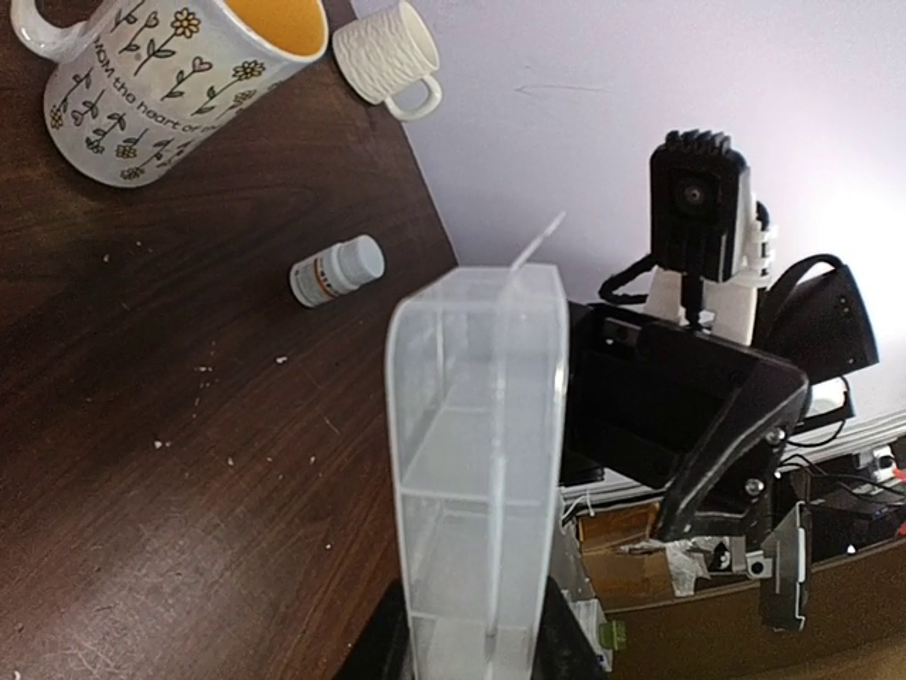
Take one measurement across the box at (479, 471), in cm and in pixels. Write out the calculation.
True span ≈ 2.3 cm
Edge pixels: (392, 471), (558, 471)
Span in pixels = 558 − 392 = 166 px
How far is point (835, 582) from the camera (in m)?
2.111
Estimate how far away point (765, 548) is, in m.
0.693
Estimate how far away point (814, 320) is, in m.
0.196
